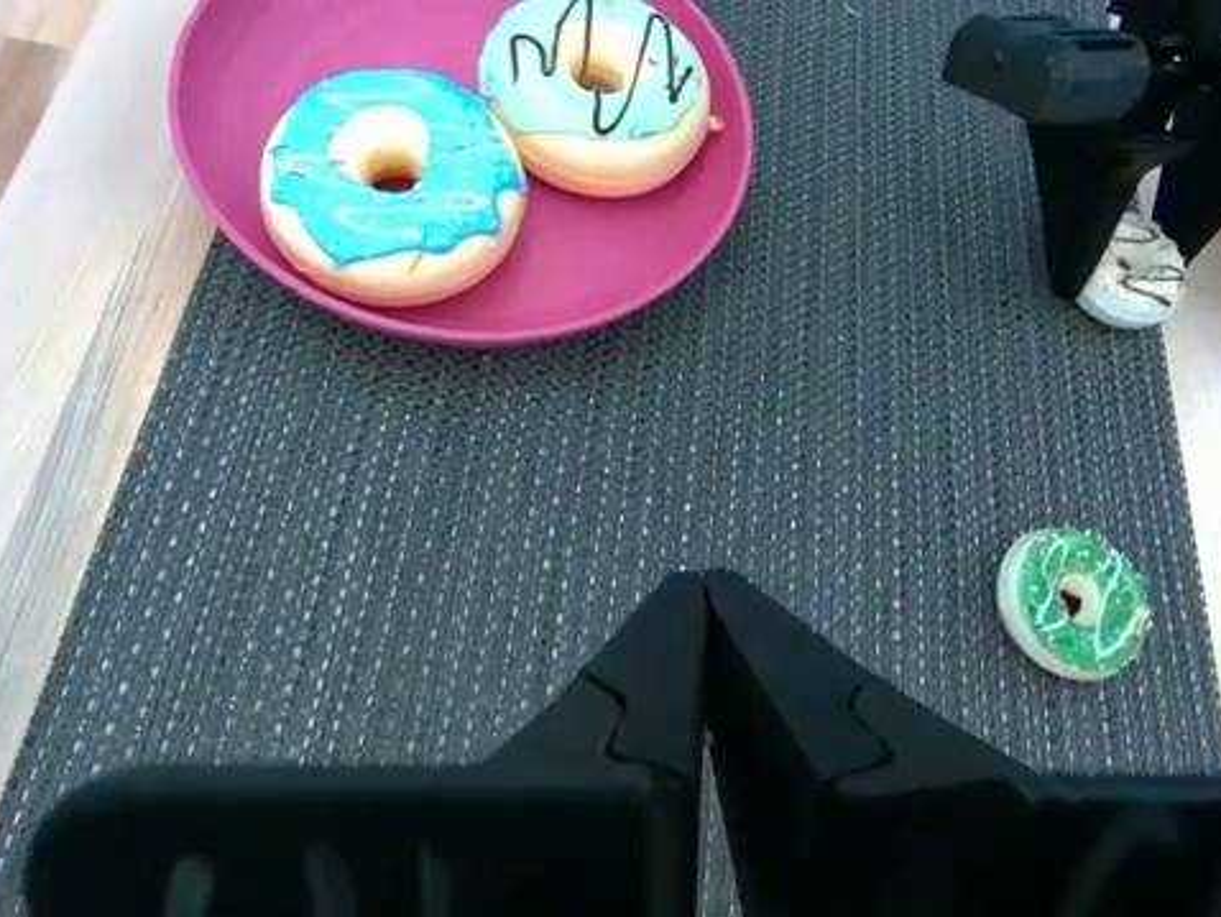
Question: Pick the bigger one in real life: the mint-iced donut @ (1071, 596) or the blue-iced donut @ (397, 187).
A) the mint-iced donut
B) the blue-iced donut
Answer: B) the blue-iced donut

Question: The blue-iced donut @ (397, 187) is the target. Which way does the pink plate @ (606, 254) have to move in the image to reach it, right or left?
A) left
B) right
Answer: A) left

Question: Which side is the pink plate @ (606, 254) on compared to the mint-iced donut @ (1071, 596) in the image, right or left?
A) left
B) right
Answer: A) left

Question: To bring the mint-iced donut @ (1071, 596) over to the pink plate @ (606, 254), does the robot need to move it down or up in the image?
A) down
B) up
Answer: B) up

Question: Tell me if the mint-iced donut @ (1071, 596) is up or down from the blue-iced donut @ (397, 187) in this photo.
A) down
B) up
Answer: A) down

